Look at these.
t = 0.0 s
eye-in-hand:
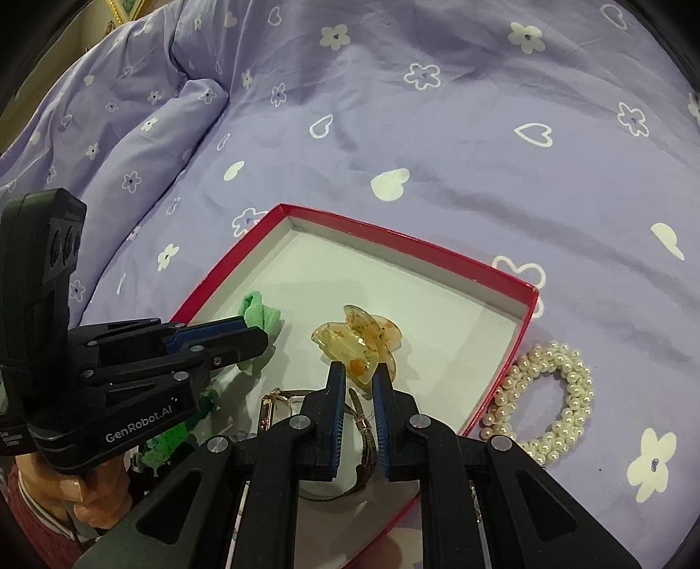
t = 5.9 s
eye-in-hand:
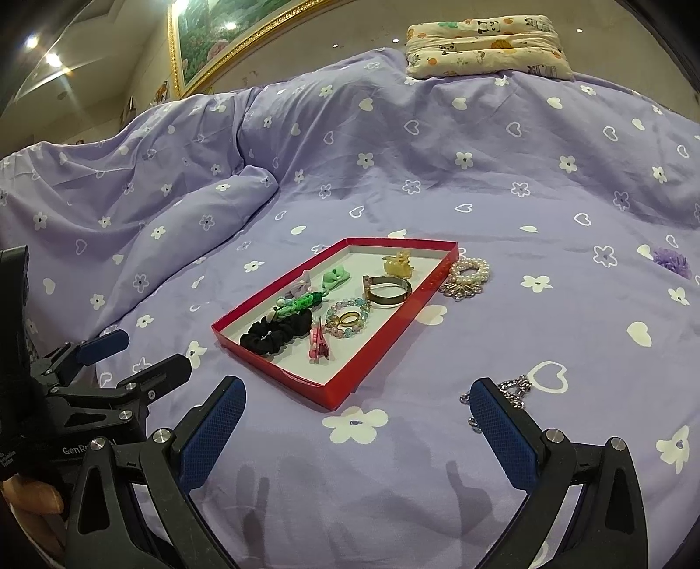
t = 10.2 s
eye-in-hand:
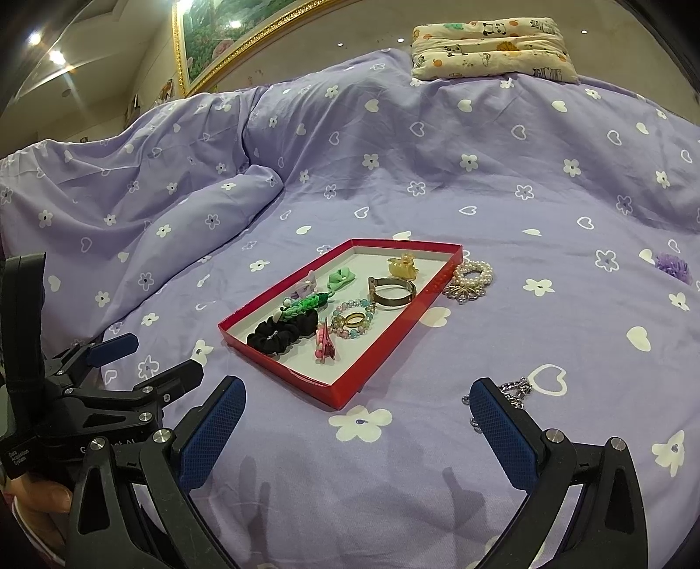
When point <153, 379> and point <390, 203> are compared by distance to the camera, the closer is point <153, 379>.
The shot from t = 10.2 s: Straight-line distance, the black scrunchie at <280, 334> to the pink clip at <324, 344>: 5.8 cm.
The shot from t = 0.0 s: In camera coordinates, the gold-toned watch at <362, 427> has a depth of 11.9 cm.
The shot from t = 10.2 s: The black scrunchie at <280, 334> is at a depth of 28.2 cm.
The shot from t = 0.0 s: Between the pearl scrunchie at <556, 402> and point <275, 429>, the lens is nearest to point <275, 429>.
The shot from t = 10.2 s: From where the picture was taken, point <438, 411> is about 17.8 cm away.
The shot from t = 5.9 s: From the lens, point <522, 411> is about 7.7 cm away.
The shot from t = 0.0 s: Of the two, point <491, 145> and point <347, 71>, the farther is point <347, 71>.
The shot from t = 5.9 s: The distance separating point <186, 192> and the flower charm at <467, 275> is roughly 88.0 cm.
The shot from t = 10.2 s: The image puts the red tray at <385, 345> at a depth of 23.4 cm.
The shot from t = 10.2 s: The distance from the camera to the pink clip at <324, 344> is 25.7 cm.
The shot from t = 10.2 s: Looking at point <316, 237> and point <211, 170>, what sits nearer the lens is point <316, 237>.
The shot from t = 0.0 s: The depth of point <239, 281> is 21.7 cm.
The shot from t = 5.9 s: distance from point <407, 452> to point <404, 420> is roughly 2.8 cm
